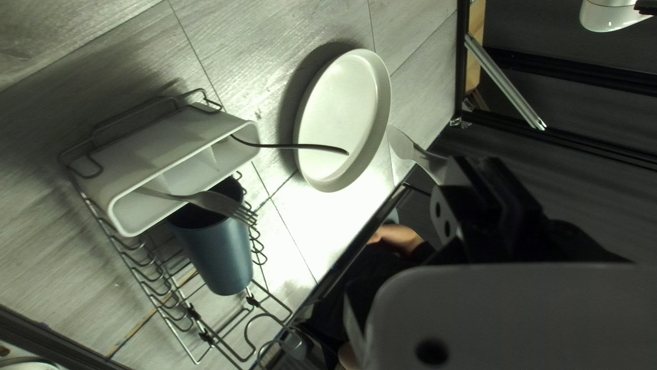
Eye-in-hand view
Query: Identify whichever of the spot at 564,111 and the spot at 476,268 lies farther from the camera. Answer in a sentence.
Result: Comparing the spot at 476,268 and the spot at 564,111, the more distant object is the spot at 564,111.
Query: is the spot at 529,137 closer than 50 centimetres to the camera
Result: no
Query: How much distance separates the camera from the spot at 190,210, in centimeters? Answer in a sentence.
Result: The distance from the camera to the spot at 190,210 is 41.2 centimetres.
Query: Please determine how far apart the spot at 529,137 and the spot at 564,111 are. I need it in centimeters. Answer in a sentence.
Result: Measured in 3D, the distance from the spot at 529,137 to the spot at 564,111 is 67.0 centimetres.
Query: Judge whether the spot at 575,110 lies more than 300 centimetres away from the camera.
Result: no
Query: hey which is further back, the spot at 301,231 or the spot at 20,305
Answer in a sentence.
Result: Comparing how far the spot at 301,231 and the spot at 20,305 are from the camera, the farther is the spot at 301,231.
Query: Kindly provide the distance between the spot at 575,110 and the spot at 20,305. I need it in centimeters. Answer in a sentence.
Result: The Euclidean distance from the spot at 575,110 to the spot at 20,305 measures 175.5 centimetres.
